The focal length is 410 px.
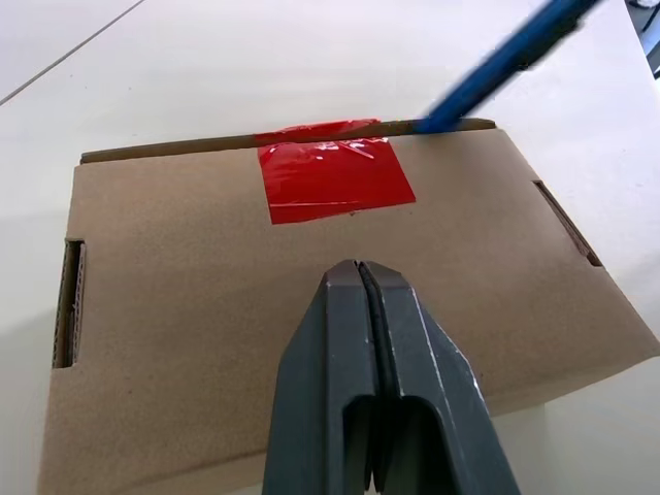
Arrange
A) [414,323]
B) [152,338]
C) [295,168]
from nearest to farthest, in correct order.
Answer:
1. [414,323]
2. [152,338]
3. [295,168]

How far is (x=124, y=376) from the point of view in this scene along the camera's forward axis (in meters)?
0.088

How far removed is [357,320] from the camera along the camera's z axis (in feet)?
0.220

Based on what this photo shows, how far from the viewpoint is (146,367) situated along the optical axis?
8.9 centimetres

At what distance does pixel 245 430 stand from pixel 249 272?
3.9cm

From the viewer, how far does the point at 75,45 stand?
0.263 metres

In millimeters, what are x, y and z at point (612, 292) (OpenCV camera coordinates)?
(82, 13, 116)

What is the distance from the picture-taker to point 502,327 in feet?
0.347

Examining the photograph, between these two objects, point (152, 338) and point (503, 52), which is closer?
point (152, 338)

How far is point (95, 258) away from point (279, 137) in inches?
2.67

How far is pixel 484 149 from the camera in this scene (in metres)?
0.149

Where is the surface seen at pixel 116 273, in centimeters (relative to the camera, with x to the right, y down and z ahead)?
(-5.4, 0.6, 10.3)

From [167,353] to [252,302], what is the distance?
0.022 m

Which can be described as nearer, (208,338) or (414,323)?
(414,323)

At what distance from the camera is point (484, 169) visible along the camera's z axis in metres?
0.142

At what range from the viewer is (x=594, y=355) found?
0.104m

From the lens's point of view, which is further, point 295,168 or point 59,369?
point 295,168

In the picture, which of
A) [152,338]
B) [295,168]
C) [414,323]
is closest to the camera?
[414,323]

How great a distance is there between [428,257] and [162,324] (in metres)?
0.073

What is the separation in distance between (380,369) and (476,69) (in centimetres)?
12.3

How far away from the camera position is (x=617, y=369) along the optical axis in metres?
0.105

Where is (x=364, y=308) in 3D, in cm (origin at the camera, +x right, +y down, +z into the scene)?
(0.6, 1.0, 7.0)

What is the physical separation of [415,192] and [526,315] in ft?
0.162
